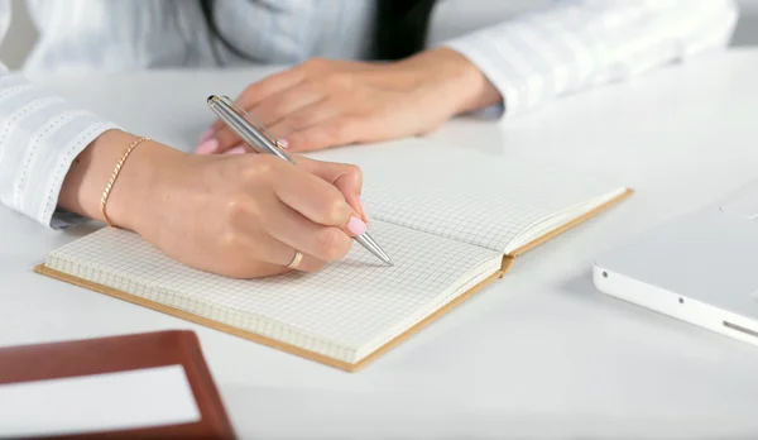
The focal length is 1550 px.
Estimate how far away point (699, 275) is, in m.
0.75
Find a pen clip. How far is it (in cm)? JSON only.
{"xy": [252, 120], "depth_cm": 86.5}
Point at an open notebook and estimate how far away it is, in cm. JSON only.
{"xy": [360, 290], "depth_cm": 74.6}
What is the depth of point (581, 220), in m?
0.84
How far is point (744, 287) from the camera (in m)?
0.73
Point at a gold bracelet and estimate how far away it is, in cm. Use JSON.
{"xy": [115, 176], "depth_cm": 81.5}
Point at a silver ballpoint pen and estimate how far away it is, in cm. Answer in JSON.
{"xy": [269, 148], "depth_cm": 79.9}
